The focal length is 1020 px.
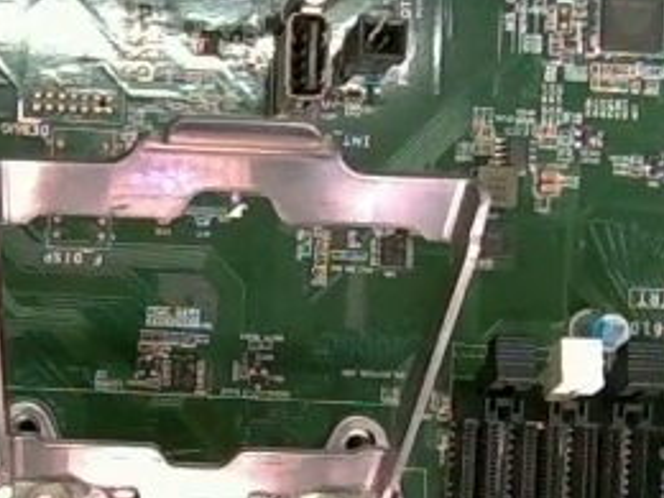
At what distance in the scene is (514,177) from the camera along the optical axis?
0.185 metres

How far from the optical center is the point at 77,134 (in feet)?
0.561

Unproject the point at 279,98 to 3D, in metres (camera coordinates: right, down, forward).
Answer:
(-0.009, -0.025, 0.175)

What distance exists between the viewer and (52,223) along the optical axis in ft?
0.551

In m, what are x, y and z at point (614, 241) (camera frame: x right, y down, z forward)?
(0.048, -0.001, 0.188)

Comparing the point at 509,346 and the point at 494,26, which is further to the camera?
the point at 494,26

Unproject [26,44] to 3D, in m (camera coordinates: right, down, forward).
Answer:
(-0.052, -0.035, 0.171)

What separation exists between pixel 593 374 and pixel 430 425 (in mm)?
28

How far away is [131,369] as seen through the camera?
0.551 feet

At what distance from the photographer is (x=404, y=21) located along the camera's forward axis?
0.580ft

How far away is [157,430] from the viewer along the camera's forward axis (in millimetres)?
167

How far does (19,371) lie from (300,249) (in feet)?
0.171

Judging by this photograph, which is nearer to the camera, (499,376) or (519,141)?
(499,376)

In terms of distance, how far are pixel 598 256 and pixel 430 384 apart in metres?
0.041

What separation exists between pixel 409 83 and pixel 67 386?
7.8cm

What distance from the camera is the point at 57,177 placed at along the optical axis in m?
0.121

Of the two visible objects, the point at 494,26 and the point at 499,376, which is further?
the point at 494,26

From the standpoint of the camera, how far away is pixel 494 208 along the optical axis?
0.601 ft

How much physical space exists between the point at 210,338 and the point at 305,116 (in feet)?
0.134

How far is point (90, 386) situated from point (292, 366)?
0.034 metres

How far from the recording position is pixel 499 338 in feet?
0.540
